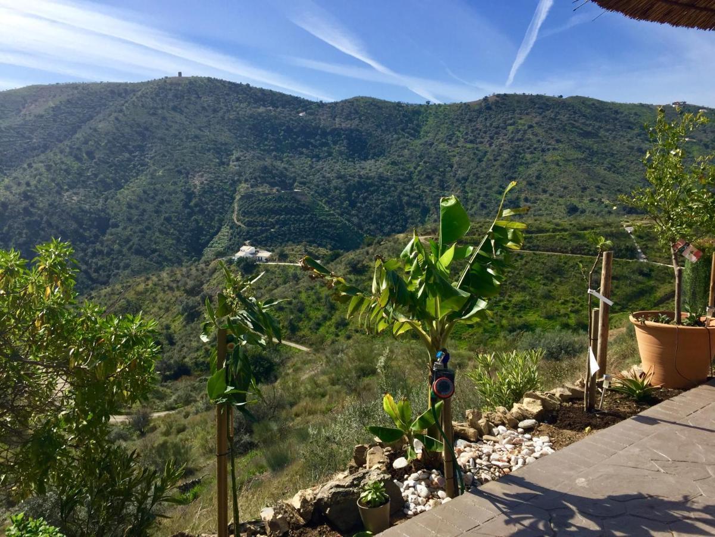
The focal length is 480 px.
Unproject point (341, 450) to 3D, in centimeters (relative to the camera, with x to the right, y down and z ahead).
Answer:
(-18, 200, 531)

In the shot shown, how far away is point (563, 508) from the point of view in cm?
306

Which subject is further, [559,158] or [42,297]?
[559,158]

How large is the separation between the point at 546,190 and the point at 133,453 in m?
51.4

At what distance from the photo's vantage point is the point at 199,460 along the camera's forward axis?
1185cm

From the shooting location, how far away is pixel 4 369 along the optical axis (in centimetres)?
286

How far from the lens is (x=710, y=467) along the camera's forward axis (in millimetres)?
3658

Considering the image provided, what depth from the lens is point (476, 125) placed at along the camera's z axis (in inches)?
2827

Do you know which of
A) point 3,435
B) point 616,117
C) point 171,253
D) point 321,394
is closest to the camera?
point 3,435

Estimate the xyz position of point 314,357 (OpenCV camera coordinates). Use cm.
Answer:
(-185, 380, 2069)

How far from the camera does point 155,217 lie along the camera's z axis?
47062mm

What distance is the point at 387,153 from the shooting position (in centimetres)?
7088

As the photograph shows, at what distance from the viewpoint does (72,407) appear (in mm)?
3080

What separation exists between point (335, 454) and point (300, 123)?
7827 cm

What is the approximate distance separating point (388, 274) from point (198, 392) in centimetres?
2054

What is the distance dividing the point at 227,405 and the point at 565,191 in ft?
167

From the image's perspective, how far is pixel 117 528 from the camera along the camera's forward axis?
316 centimetres

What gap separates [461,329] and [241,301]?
64.5ft

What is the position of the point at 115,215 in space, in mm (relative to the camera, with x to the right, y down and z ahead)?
(-23064, -5034, 46000)

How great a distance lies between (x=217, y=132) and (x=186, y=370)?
51.7 metres

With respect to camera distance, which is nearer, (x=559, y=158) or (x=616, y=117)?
(x=559, y=158)

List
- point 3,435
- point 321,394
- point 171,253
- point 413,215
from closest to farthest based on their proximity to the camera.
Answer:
point 3,435, point 321,394, point 171,253, point 413,215
